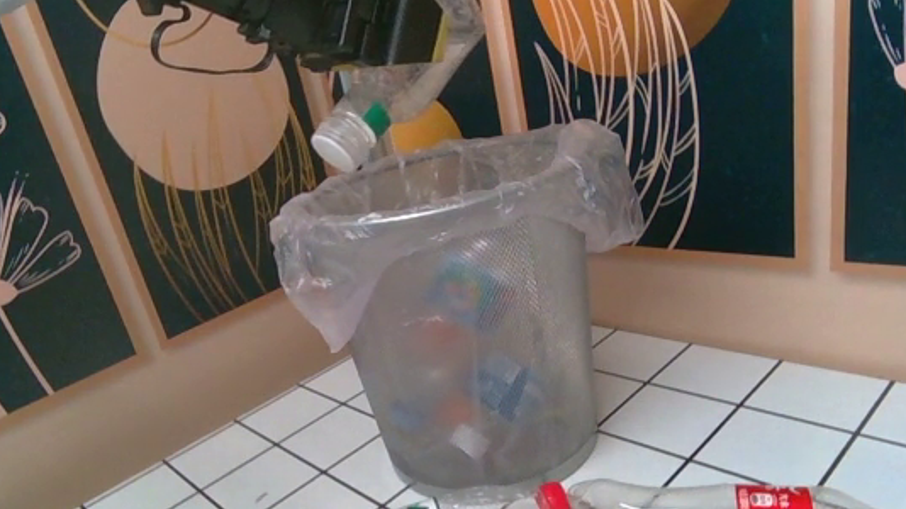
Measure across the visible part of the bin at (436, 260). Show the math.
Physical span ≈ 34.8 cm
Edge pixels: (436, 148), (521, 487)
Apparent span = √((521 − 436)² + (487 − 148)²) = 349 px
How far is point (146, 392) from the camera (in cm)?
85.9
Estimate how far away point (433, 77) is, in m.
0.481
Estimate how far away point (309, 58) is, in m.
0.458
